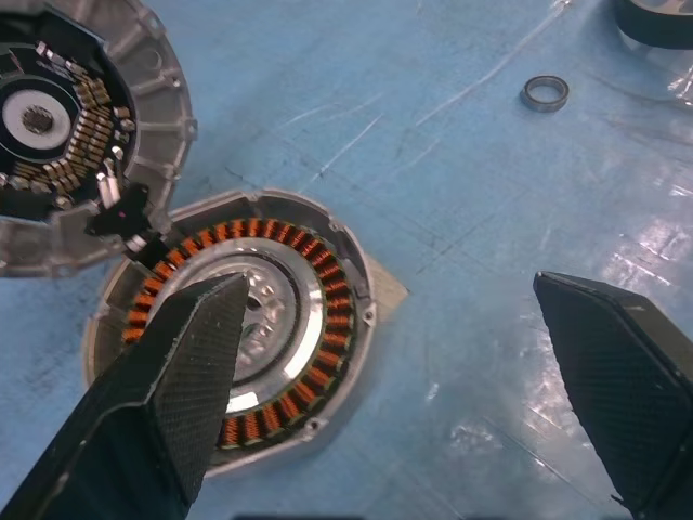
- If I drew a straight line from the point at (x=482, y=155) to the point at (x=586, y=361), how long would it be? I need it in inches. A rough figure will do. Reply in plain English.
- The straight-line distance between the point at (x=482, y=155) and the point at (x=586, y=361) is 5 inches.
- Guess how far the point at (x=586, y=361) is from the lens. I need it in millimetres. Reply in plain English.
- The point at (x=586, y=361) lies at roughly 83 millimetres from the camera.
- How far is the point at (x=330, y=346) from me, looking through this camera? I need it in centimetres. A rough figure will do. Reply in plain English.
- The point at (x=330, y=346) appears at a camera distance of 13 centimetres.
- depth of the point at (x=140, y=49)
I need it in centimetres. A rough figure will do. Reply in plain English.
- The camera sees the point at (x=140, y=49) at a depth of 13 centimetres.
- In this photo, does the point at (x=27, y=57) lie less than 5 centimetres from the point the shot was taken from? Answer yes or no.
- No
